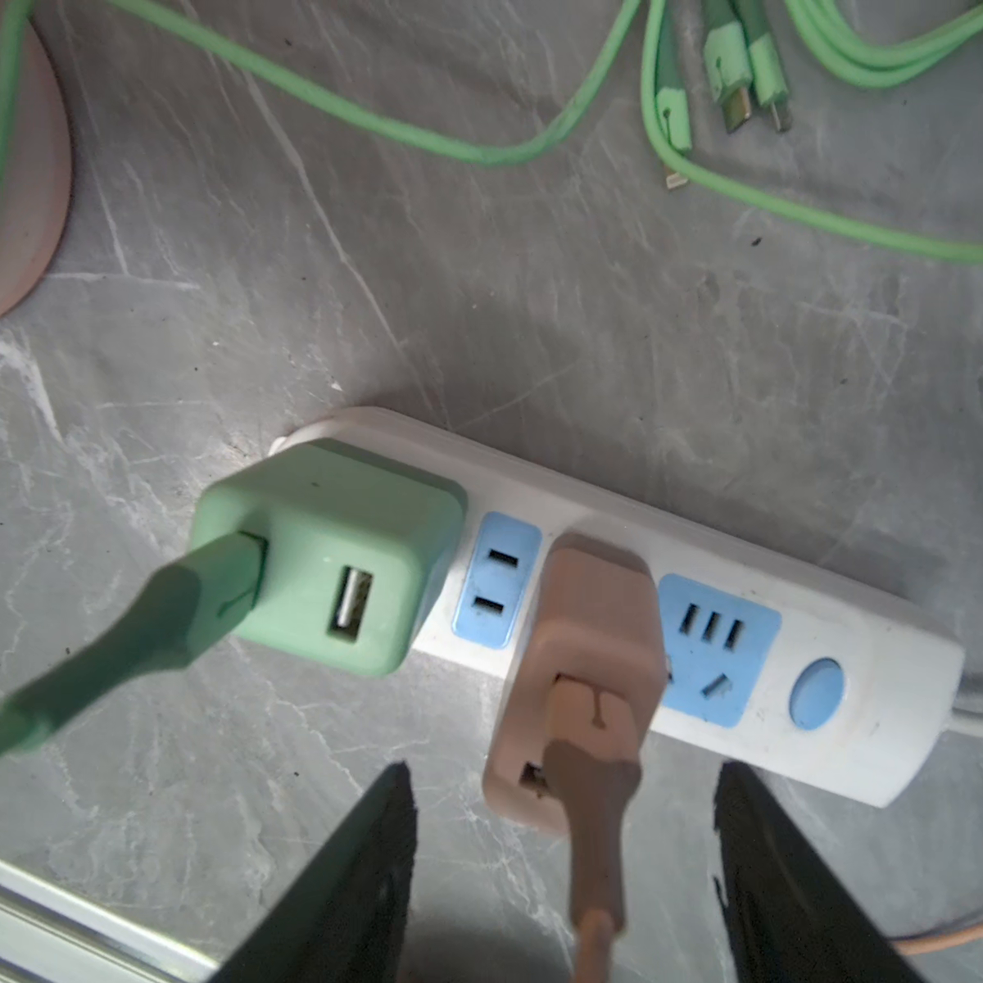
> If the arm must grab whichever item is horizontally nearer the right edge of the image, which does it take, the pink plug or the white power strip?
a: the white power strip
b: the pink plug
a
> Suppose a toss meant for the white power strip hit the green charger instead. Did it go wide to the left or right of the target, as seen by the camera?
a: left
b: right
a
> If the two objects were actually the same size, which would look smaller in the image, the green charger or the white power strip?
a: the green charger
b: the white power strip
b
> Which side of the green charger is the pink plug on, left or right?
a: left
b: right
b
